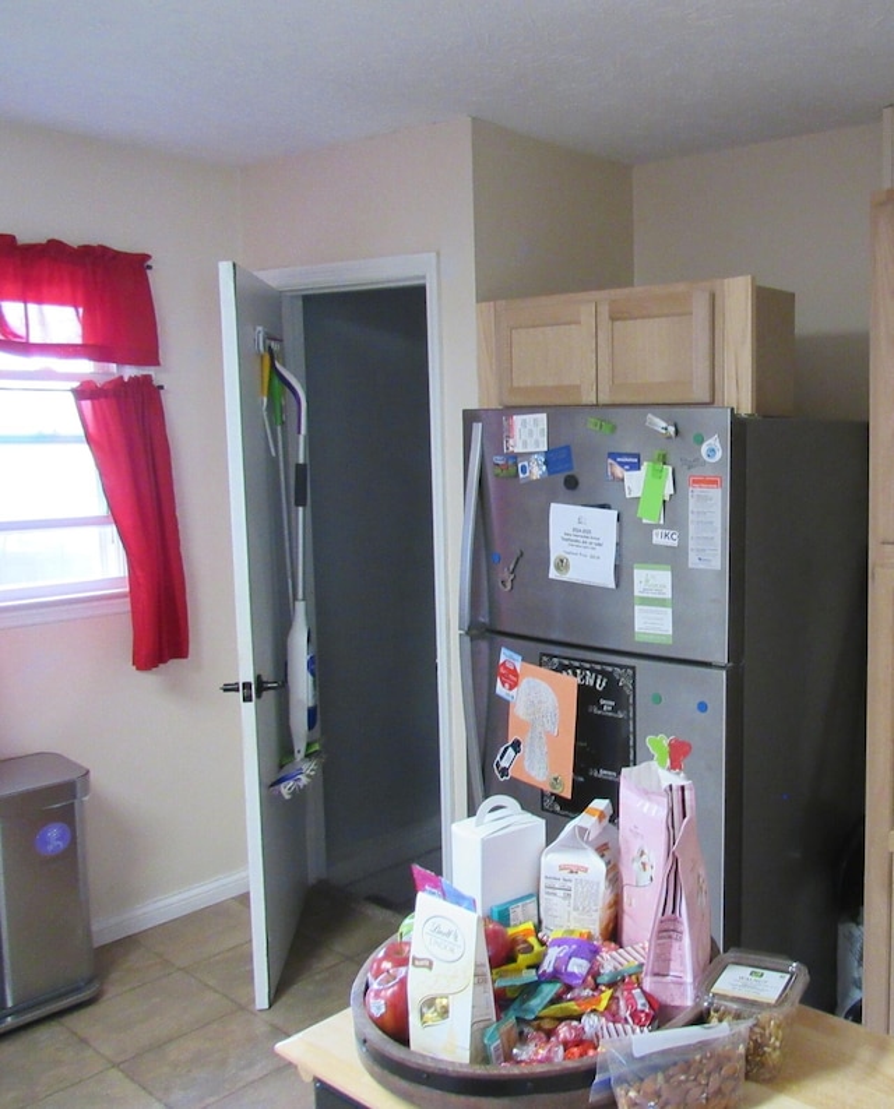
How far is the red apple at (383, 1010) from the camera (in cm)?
131.4
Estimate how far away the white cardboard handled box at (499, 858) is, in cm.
144.5
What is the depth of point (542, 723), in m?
2.660
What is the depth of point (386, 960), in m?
1.395
